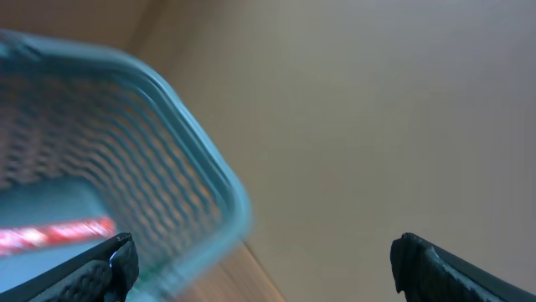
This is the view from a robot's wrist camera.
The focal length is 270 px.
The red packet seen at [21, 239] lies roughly 45 cm from the fingertips.
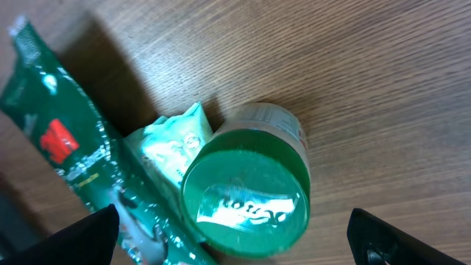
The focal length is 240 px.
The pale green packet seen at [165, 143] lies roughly 11 cm from the fingertips.
